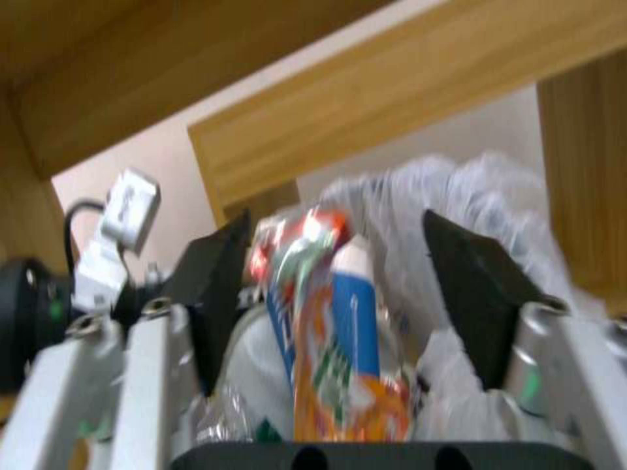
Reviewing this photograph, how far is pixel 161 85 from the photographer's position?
0.725 m

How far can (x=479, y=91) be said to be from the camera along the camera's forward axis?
0.349 metres

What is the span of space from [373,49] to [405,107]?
0.062m

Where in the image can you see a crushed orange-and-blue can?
(339, 341)

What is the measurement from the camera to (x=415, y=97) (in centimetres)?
36.4

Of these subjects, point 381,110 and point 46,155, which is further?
point 46,155

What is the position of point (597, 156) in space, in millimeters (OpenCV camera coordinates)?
(462, -93, 512)

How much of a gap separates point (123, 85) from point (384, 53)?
0.656 metres

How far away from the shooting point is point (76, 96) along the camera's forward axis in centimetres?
76.2

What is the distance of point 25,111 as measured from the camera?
79.3cm

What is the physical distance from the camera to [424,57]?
355 millimetres

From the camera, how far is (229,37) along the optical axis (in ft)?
2.215

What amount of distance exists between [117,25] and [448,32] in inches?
27.71

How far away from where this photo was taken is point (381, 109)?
0.373m

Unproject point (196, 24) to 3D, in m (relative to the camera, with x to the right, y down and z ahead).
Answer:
(-0.251, -0.335, 0.676)

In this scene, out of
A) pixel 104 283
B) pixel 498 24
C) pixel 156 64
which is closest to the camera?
pixel 104 283

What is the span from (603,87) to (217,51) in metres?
0.691

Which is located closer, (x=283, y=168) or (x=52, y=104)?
(x=283, y=168)
